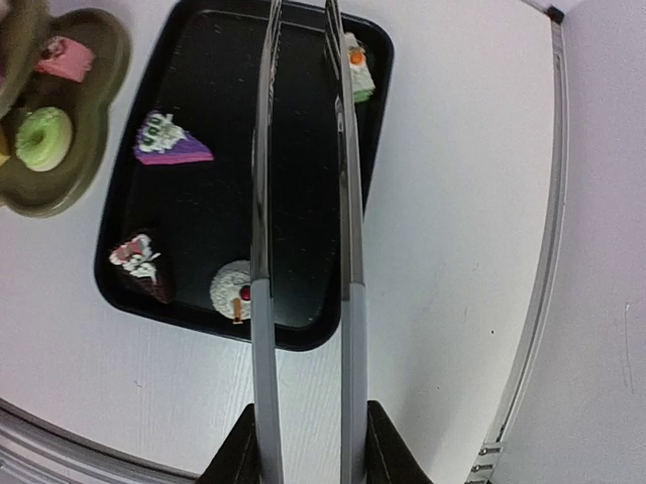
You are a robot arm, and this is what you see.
### In this picture, how far from the camera is the spot at pixel (x=434, y=228)? Reply in plain English.
347 millimeters or so.

### How far into the scene is the spot at pixel (x=418, y=21), counting from the camera? Reply in plain English.
343 millimeters from the camera.

### i need the depth for the spot at pixel (x=593, y=122)
Reply in plain English.
I'd say 338 millimeters.

### the spot at pixel (x=594, y=417) vs the spot at pixel (x=548, y=190), which is further away
Reply in plain English.
Probably the spot at pixel (x=548, y=190).

### Camera-to-spot at pixel (x=292, y=460) range? Reply in plain English.
Estimated at 335 millimeters.

